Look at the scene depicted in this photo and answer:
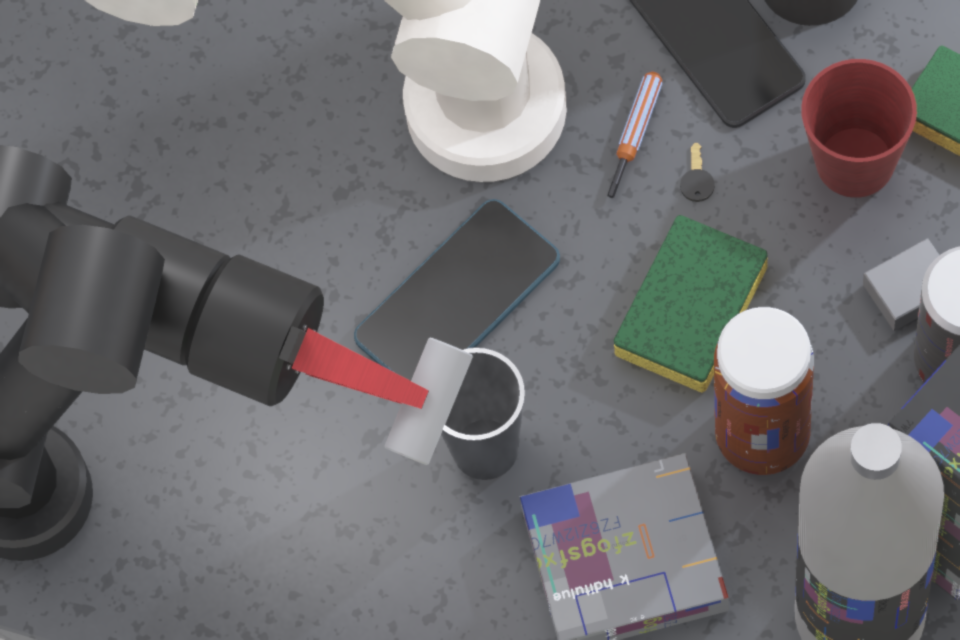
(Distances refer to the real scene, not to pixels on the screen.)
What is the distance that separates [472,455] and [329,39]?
373 millimetres

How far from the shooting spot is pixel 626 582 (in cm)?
238.4

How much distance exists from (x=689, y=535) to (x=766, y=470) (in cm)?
7.5

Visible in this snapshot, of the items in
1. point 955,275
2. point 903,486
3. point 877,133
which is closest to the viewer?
point 903,486

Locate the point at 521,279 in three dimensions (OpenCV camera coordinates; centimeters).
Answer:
(2.9, -2.8, 249.9)

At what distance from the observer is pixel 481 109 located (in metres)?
2.482

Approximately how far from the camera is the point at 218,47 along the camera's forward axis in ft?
8.517

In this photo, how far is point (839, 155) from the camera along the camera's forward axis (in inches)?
95.92

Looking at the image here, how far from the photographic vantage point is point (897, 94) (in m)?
2.470

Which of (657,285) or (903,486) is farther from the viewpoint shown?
(657,285)

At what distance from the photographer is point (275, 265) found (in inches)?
99.40

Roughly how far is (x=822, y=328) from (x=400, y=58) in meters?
0.353

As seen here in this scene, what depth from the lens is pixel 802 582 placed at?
2.290 metres

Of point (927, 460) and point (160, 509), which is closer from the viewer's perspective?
point (927, 460)

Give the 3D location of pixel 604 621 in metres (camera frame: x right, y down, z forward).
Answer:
(0.083, 0.201, 2.374)

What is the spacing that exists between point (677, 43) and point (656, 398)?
0.272m

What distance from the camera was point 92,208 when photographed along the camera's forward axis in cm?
255.2
